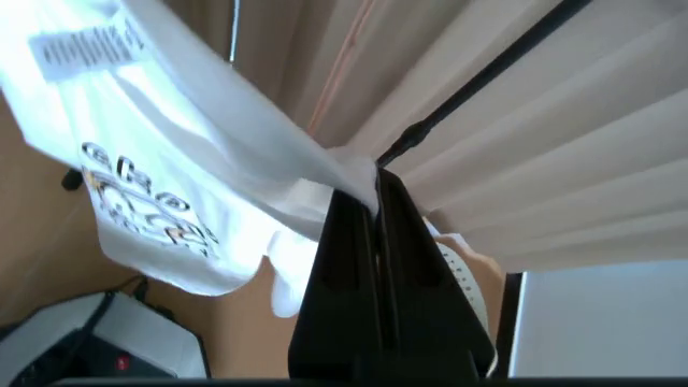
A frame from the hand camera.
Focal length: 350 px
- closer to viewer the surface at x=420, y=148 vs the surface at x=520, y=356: surface at x=420, y=148
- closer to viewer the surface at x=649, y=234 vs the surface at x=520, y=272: surface at x=649, y=234
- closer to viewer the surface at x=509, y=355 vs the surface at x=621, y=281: surface at x=621, y=281
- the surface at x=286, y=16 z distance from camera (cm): 78.9
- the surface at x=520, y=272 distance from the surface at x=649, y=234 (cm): 58.8
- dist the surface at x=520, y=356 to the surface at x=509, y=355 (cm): 5.8
